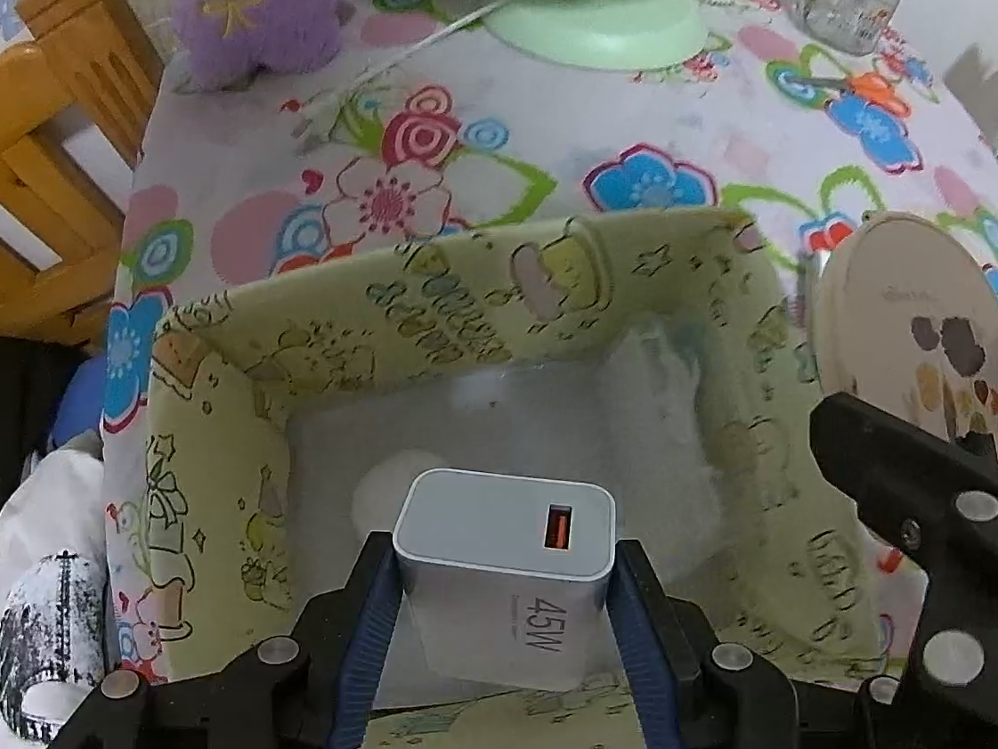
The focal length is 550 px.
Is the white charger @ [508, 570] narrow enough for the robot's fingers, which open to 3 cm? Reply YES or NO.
NO

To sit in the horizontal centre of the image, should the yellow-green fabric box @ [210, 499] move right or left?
right

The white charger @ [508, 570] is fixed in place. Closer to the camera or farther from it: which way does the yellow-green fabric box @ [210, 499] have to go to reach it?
closer

